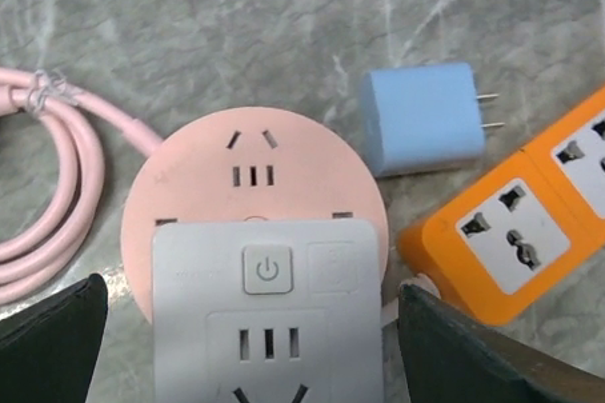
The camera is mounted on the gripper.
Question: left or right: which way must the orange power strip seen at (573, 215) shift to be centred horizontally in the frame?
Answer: left

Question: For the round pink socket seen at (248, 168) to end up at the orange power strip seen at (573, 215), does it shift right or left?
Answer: right

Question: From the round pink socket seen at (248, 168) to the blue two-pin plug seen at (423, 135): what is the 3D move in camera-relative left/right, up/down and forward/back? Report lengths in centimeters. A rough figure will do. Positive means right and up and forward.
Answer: 7, 1, 1

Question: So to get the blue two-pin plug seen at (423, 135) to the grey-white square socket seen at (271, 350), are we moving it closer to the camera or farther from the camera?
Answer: closer

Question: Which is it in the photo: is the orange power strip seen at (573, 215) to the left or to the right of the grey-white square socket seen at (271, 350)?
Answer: right

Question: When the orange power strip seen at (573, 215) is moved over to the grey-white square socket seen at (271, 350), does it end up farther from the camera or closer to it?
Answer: closer

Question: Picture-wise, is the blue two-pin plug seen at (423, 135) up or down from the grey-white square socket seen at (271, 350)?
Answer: up

